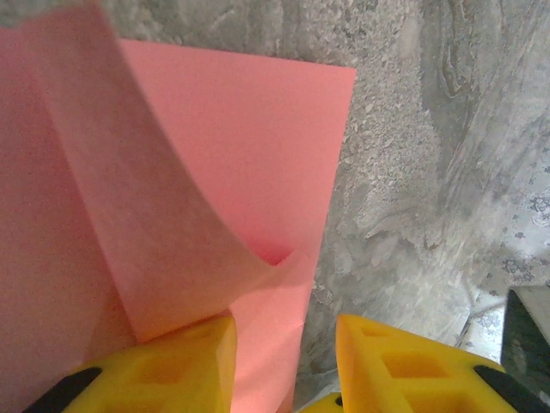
What's the sideways correction so the jaws line up with the marble at (438,223)?
A) 9.8 cm left B) 9.8 cm right

B

How much up or down, in gripper terms, separates the jaws' aim from the paper at (253,124)?
A) 5.6 cm up B) 5.6 cm down

A

What is the remaining forward travel for the fingers to reach the marble at (438,223)?
A) 6.0 cm B) 12.0 cm

B

What side-to-side motion aligns the claw with the paper at (253,124)?

0.7 cm left.

